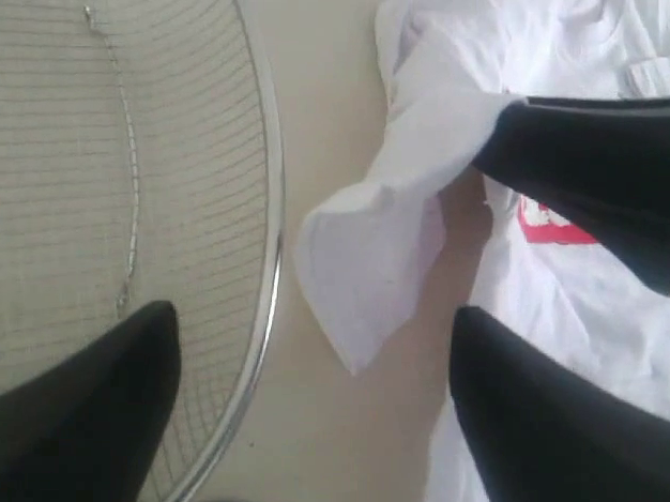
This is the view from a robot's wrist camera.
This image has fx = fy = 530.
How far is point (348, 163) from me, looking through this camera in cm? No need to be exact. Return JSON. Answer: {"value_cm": 28}
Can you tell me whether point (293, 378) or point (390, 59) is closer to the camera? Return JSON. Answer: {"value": "point (293, 378)"}
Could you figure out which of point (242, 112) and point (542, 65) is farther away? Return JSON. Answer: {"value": "point (542, 65)"}
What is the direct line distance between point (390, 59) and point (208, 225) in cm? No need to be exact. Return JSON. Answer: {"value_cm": 15}
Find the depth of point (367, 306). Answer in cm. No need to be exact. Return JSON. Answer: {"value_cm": 27}
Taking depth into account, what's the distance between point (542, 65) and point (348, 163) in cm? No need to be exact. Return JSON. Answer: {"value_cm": 18}
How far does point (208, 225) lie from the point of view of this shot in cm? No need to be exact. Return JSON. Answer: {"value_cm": 25}
